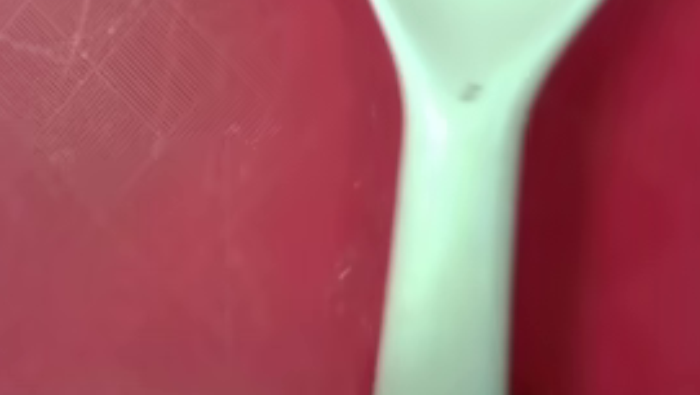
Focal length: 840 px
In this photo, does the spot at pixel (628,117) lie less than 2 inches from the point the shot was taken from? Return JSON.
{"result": false}
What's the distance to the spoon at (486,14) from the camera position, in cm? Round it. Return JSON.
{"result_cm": 8}
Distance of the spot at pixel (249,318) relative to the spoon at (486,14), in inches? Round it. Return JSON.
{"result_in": 2}
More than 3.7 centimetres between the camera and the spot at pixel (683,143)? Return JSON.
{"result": true}
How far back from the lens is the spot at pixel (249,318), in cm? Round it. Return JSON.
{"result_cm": 11}
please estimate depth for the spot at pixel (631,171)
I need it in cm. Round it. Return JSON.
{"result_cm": 9}
